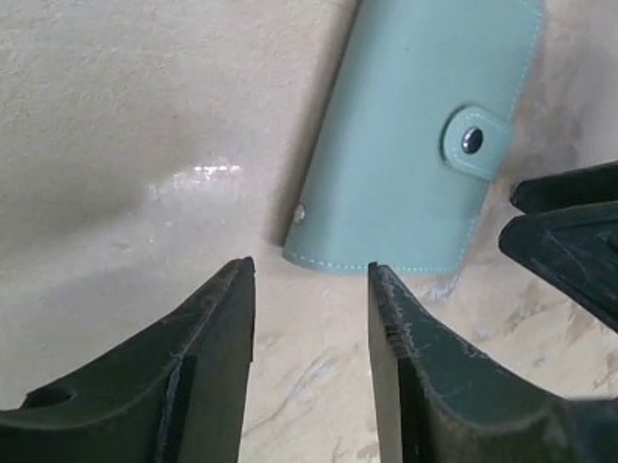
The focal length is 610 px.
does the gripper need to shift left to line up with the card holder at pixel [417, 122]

no

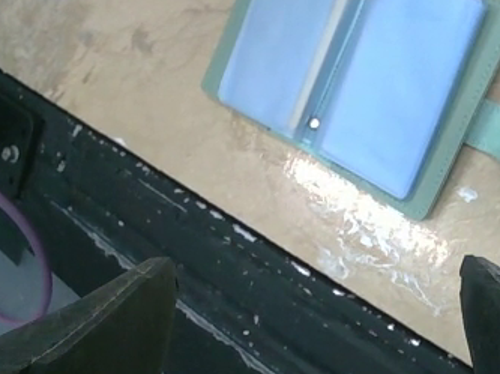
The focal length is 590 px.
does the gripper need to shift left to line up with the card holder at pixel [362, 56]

no

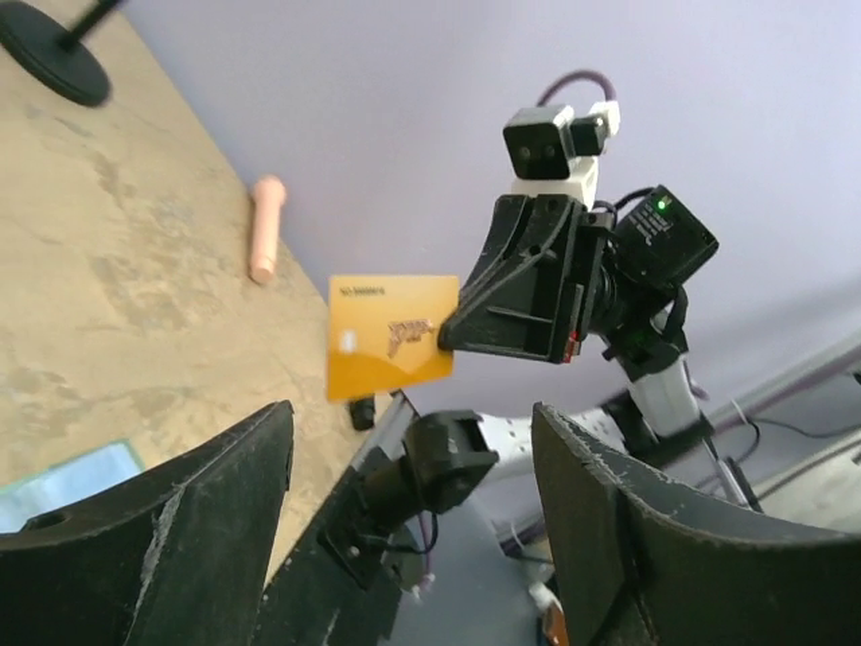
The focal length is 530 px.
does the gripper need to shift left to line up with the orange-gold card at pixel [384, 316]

yes

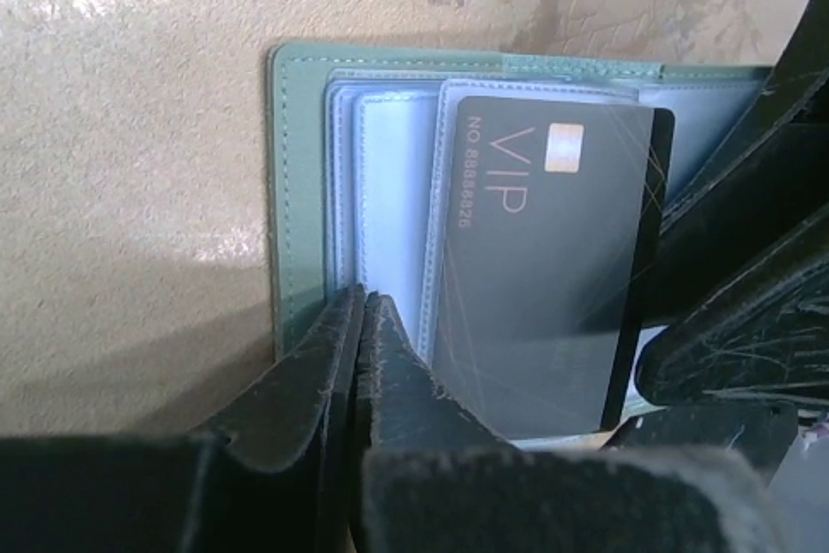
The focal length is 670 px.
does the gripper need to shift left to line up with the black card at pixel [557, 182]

no

